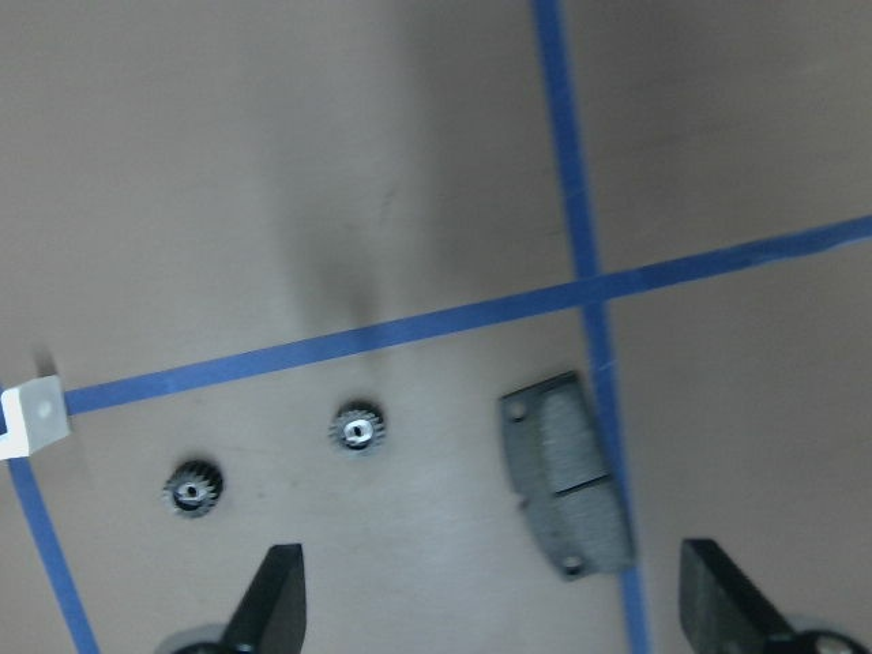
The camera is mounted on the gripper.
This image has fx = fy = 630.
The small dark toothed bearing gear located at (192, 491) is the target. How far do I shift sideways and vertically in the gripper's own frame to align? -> 11.5 cm to the left, 2.1 cm down
